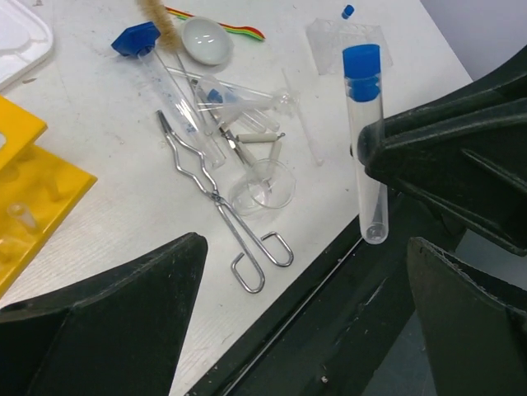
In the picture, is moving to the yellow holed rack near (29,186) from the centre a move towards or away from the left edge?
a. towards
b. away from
a
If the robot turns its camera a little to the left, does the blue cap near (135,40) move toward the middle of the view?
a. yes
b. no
a
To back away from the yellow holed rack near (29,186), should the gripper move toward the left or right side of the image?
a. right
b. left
a
